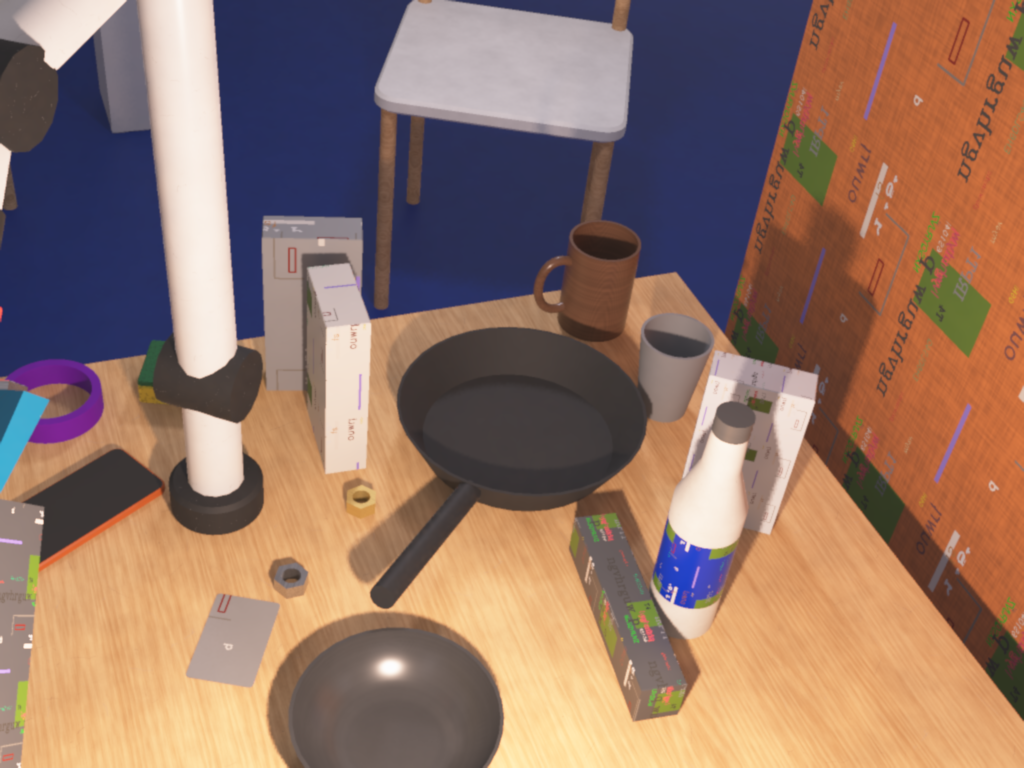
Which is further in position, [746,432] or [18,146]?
[746,432]

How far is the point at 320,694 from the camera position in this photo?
3.247 feet

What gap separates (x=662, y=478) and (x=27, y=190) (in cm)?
191.6

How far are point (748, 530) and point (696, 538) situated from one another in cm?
19.8

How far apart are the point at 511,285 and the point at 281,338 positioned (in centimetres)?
139.6

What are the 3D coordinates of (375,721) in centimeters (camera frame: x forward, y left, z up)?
(99.6, 10.6, -26.1)

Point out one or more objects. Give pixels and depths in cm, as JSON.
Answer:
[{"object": "box", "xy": [626, 618], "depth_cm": 104.9}, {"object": "pan", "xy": [511, 429], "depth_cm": 126.2}]

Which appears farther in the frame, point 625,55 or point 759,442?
point 625,55

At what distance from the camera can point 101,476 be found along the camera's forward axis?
3.790ft

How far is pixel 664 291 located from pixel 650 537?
384 mm

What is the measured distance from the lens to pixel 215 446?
42.39 inches

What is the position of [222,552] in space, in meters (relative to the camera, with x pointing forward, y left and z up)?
(1.113, 0.250, -0.146)

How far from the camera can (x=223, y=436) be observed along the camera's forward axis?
42.25 inches

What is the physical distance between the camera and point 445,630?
1074 mm

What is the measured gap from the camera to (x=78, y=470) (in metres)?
1.158

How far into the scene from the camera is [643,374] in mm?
1272

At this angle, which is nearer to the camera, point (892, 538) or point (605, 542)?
point (605, 542)

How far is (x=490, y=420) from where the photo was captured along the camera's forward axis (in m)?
1.269
